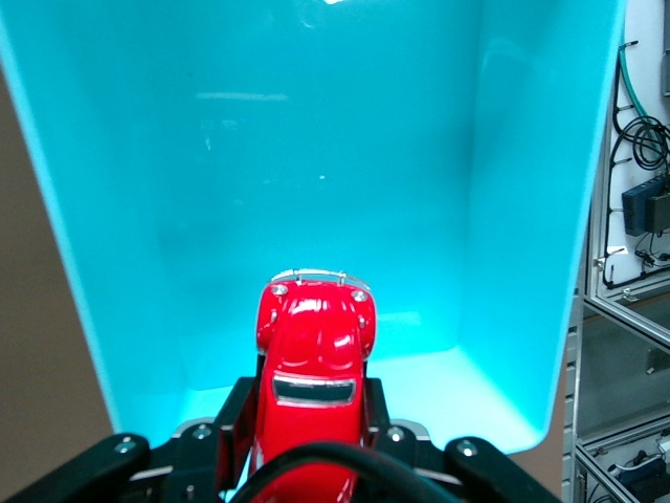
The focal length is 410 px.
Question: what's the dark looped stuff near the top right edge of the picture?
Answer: coiled cable

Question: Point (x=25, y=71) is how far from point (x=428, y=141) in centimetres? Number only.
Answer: 19.6

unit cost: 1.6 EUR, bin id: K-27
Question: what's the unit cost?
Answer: 1.6 EUR

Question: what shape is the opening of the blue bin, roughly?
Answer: roughly rectangular

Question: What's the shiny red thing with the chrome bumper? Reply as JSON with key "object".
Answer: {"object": "toy car"}

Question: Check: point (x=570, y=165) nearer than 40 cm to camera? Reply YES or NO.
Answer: YES.

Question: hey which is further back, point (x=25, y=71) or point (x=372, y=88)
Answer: point (x=372, y=88)

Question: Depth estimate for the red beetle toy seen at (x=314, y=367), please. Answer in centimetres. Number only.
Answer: 13.0

